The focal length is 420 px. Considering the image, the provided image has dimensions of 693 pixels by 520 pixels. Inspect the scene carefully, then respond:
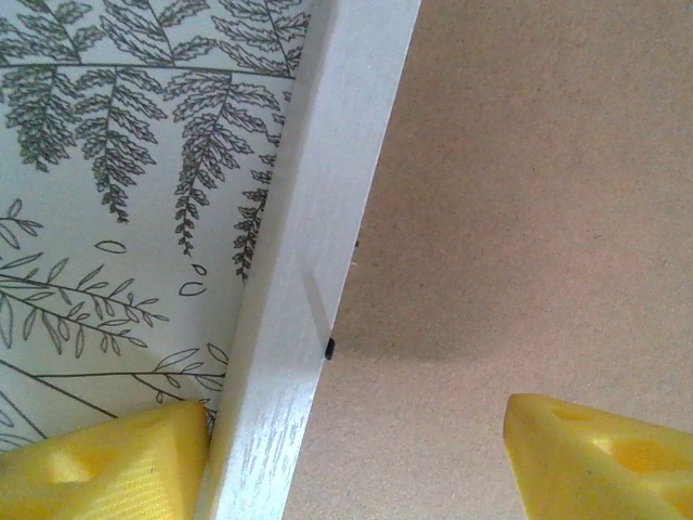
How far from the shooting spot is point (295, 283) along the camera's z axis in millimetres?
92

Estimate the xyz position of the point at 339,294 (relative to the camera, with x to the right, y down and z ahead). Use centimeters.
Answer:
(-0.2, 0.8, 9.7)

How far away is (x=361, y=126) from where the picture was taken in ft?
0.296

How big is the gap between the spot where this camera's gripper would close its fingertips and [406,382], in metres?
0.027

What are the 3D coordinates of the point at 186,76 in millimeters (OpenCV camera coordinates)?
(-30, -34, 77)

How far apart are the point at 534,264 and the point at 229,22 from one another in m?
0.100

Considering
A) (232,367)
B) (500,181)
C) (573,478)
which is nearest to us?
(573,478)

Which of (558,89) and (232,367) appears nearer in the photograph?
(232,367)

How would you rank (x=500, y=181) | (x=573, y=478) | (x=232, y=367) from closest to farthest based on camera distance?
(x=573, y=478) → (x=232, y=367) → (x=500, y=181)

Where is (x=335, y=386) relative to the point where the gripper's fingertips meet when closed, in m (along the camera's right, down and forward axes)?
(-0.006, -0.002, 0.016)

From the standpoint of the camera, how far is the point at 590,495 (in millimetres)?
63

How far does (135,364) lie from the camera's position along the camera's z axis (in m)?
0.086

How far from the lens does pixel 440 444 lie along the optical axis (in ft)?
0.416

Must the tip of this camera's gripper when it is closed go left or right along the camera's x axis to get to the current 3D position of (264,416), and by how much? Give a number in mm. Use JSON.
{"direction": "left", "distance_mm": 21}

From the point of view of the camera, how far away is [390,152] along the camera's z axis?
0.100 meters

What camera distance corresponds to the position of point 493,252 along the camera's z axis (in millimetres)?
117

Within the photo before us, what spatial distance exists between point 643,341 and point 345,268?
0.396 feet

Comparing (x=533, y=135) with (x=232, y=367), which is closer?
(x=232, y=367)

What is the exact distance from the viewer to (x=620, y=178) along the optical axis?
0.420 feet

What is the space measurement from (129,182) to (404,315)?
2.81 inches

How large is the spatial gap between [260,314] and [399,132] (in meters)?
0.053

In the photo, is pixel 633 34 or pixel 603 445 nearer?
pixel 603 445

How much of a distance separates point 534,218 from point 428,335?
0.045 m

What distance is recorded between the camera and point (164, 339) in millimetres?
87

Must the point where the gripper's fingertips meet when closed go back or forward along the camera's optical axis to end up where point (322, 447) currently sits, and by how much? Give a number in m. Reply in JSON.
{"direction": "forward", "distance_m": 0.019}

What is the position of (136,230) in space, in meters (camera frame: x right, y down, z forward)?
(-0.041, -0.006, 0.080)
